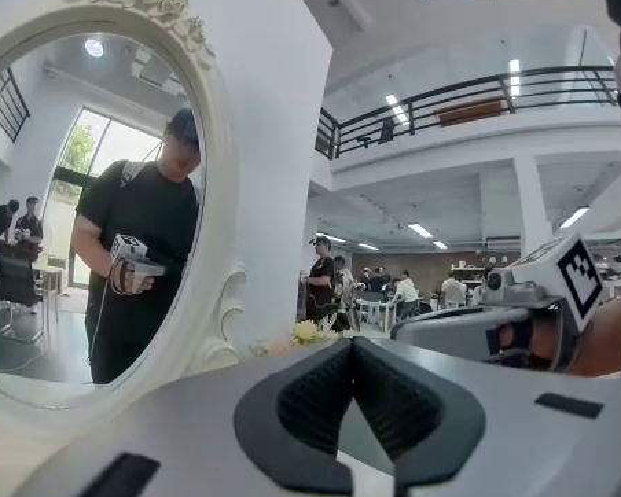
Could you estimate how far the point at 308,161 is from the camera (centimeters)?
55.4 cm.
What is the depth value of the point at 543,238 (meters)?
1.114 m.
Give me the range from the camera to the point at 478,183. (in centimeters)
225.2 cm.
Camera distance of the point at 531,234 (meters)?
1.203 m.
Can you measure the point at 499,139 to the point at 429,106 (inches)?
50.3 in.
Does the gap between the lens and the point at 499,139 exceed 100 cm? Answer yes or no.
Yes.
